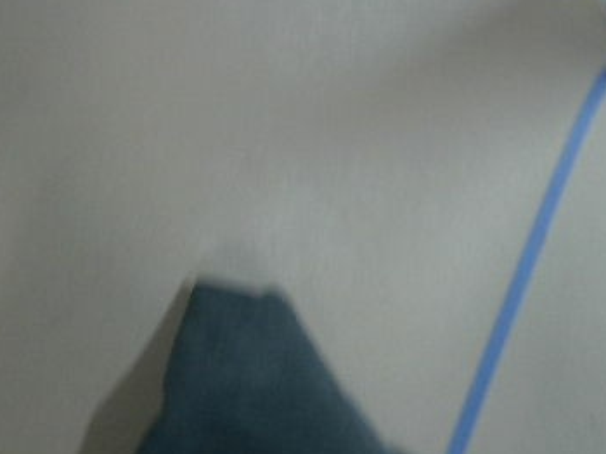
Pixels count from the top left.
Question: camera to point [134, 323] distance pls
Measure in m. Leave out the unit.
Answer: 0.272

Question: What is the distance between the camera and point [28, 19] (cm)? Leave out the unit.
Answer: 26.0

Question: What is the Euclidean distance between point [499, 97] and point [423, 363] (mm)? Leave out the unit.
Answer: 132

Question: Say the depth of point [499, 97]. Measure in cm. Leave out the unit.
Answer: 38.2

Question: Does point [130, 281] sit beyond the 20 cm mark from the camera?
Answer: yep

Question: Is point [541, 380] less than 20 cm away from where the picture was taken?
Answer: nope

